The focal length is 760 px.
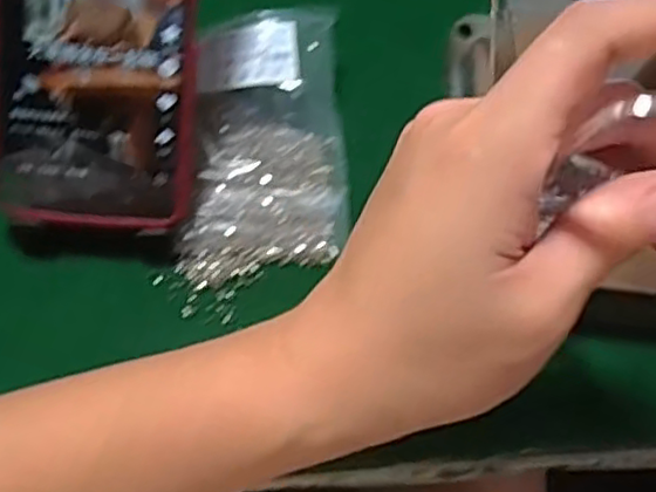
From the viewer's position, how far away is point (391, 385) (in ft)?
0.643

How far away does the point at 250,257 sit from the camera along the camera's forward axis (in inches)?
12.99

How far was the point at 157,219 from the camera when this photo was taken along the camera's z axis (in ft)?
1.010

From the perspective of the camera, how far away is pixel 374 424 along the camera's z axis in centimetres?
20.4

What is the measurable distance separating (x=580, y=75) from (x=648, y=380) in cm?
19.6

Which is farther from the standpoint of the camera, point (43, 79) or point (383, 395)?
point (43, 79)

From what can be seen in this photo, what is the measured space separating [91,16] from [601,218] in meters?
0.196

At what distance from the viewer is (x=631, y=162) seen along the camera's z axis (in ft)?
0.689

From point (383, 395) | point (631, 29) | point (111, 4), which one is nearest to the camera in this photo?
point (631, 29)

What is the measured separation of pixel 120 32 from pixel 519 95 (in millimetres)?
166

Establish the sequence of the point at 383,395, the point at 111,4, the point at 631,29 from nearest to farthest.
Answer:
the point at 631,29
the point at 383,395
the point at 111,4

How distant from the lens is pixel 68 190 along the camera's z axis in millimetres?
302

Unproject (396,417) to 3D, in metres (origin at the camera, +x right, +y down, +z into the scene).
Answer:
(0.017, 0.043, 0.202)

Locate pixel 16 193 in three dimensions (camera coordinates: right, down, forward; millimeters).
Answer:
(-128, -22, 301)

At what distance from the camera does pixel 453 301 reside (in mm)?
185

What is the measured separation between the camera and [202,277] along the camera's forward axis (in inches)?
12.80

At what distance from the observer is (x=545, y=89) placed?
17.8cm

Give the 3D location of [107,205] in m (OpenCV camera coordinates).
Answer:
(-0.091, -0.017, 0.305)

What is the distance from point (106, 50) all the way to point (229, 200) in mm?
85

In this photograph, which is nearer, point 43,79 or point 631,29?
point 631,29

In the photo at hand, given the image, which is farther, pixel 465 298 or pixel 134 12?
pixel 134 12

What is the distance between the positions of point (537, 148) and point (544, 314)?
4.0cm

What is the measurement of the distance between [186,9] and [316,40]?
0.262 feet
